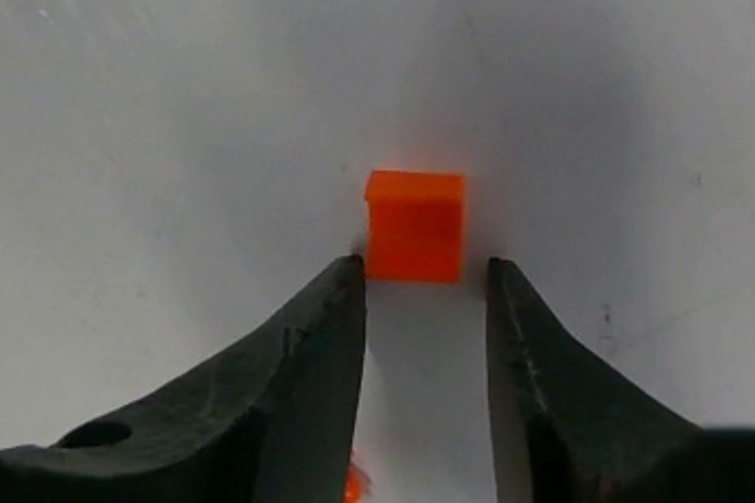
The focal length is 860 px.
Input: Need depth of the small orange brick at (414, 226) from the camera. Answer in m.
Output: About 0.142 meters
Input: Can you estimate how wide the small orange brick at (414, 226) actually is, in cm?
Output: About 1.6 centimeters
